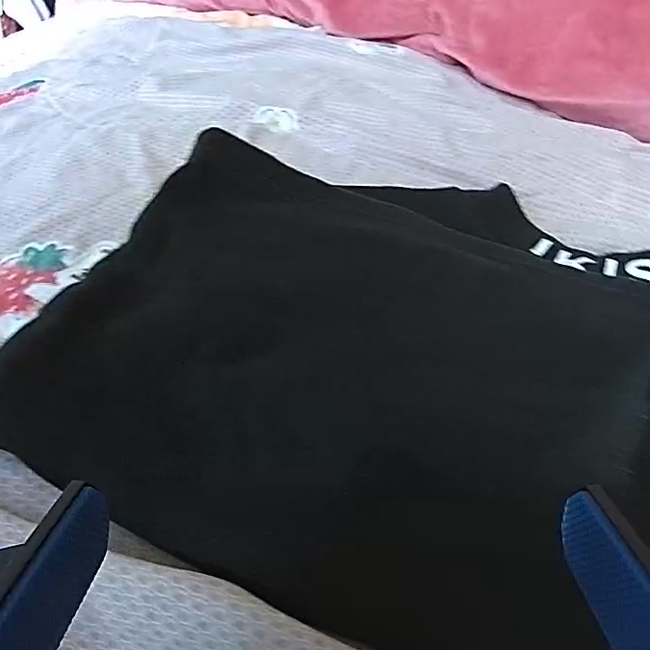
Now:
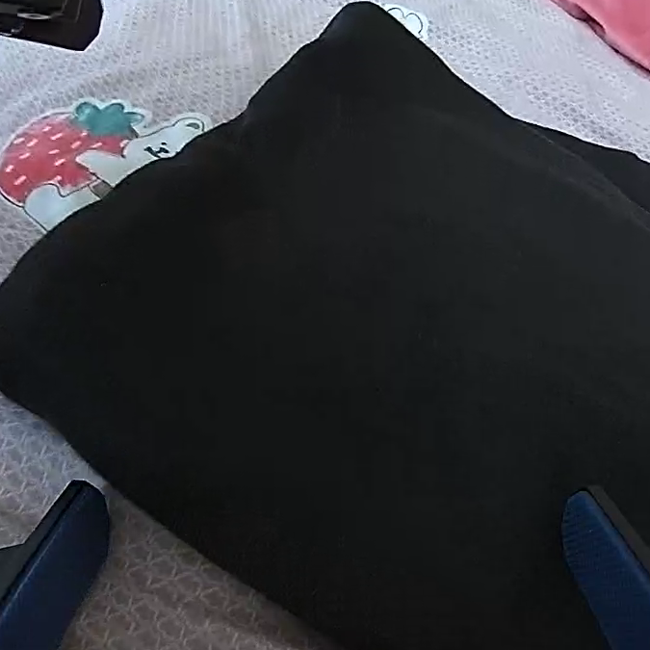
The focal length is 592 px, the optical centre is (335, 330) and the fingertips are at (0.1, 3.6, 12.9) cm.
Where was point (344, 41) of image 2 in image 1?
[200, 165]
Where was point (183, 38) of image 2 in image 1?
[97, 178]
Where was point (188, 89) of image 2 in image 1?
[101, 222]
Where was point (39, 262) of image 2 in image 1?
out of view
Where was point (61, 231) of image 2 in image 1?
[11, 343]
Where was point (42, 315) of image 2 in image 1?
[3, 394]
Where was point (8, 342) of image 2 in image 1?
out of view
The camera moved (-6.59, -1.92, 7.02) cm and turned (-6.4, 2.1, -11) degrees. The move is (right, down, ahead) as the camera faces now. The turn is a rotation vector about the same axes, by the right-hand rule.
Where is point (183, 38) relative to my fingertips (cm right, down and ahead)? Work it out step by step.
Same point in image 1: (97, 178)
Lens distortion: too large to triangulate
Depth by eye ≈ 26.2 cm
Right of the camera ≈ -7.6 cm
Down from the camera ≈ -14.6 cm
Offset = (right, down, depth) - fingertips = (-7.6, -14.6, 26.2) - (0.1, 3.6, 12.9) = (-7.7, -18.2, 13.3) cm
If I closed now, would that point be between the fingertips? no
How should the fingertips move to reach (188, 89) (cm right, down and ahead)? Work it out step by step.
Same point in image 1: (101, 222)
Lens distortion: too large to triangulate
Depth by eye ≈ 23.4 cm
Right of the camera ≈ -6.3 cm
Down from the camera ≈ -10.4 cm
Offset = (right, down, depth) - fingertips = (-6.3, -10.4, 23.4) - (0.1, 3.6, 12.9) = (-6.4, -14.0, 10.5) cm
If I closed now, would that point be between the fingertips? no
